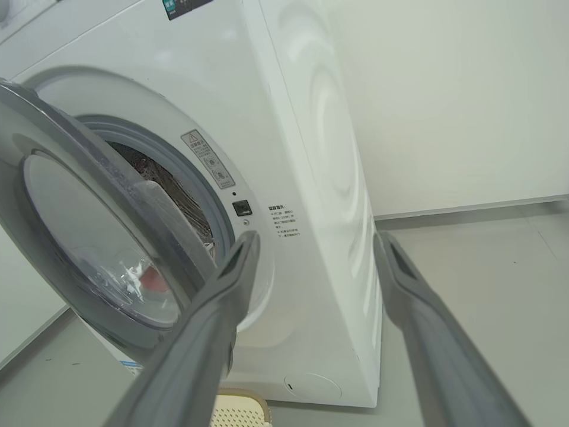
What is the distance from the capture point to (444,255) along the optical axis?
2.625 ft

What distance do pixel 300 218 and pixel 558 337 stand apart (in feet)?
1.924

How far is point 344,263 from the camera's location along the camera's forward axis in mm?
417

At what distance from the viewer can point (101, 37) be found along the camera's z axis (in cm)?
28.1

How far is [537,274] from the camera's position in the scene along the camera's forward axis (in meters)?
0.643

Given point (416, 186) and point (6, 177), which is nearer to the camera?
point (6, 177)

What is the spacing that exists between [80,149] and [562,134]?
3.172 feet

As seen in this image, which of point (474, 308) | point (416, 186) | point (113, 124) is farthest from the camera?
point (416, 186)

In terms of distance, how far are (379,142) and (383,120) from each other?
0.203 ft

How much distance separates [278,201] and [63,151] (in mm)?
192

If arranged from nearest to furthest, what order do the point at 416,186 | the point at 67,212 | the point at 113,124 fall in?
the point at 113,124, the point at 67,212, the point at 416,186

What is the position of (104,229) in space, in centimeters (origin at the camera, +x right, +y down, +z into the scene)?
(-29.5, 2.5, 49.8)

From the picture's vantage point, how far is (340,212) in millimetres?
428

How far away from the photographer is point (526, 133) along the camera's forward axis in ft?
2.256

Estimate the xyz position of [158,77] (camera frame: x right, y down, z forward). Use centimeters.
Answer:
(-12.0, -13.0, 28.4)

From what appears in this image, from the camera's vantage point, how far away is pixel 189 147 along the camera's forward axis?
13.29 inches

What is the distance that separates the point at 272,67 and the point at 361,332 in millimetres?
403

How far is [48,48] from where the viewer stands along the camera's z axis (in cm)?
30.4

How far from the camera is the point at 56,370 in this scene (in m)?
0.928

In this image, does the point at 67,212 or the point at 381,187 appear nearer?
the point at 67,212

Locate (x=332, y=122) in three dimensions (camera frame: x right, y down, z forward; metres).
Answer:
(0.075, -0.141, 0.444)

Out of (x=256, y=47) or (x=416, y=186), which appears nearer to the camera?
(x=256, y=47)

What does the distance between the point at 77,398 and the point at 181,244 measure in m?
0.856
